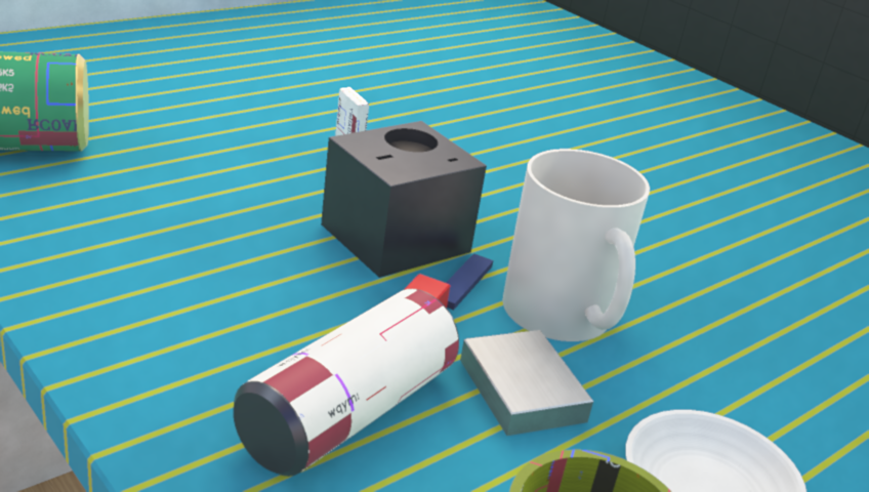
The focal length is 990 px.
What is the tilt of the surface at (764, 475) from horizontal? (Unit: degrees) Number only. 38
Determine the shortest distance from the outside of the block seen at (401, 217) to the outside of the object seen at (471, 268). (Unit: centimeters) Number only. 0.9
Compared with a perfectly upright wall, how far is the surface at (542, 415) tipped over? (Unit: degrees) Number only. 0
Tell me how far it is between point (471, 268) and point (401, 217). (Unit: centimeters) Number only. 6.8
